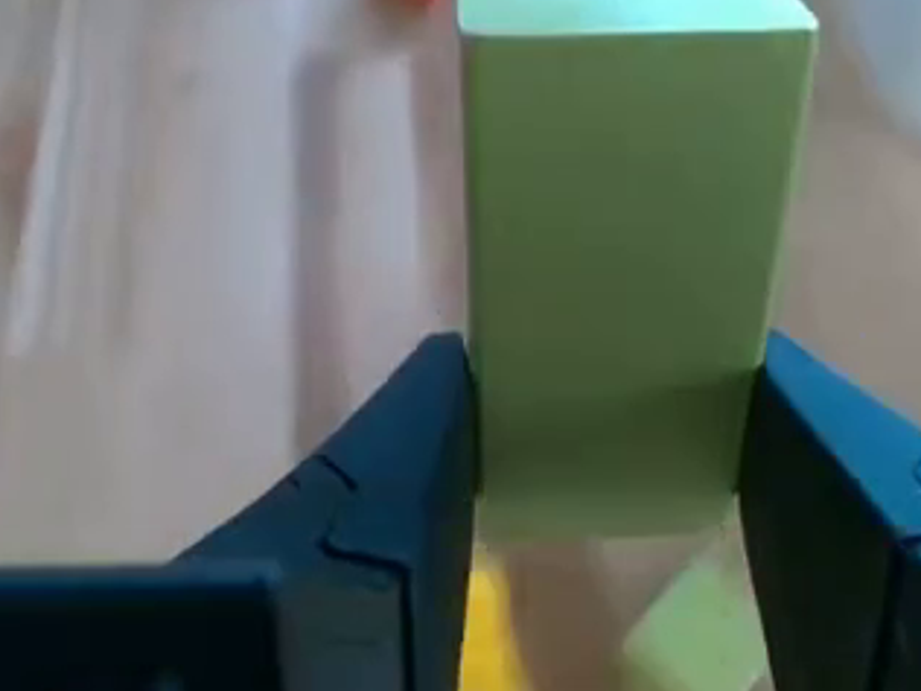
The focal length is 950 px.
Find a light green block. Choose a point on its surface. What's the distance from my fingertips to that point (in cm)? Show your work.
Where the fingertips would meet: at (597, 374), depth ≈ 10.9 cm
Light green block: at (633, 225), depth ≈ 8.4 cm
Ahead = object depth − fingertip depth = 8.4 − 10.9 = -2.5 cm
Right of the fingertips ≈ 0.1 cm
Down from the fingertips ≈ -1.7 cm
Distance = √(ahead² + right² + down²) = √((-2.5)² + 0.1² + (-1.7)²) = 3.0 cm
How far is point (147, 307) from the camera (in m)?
0.304
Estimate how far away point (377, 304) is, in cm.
31.1
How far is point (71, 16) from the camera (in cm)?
36.7
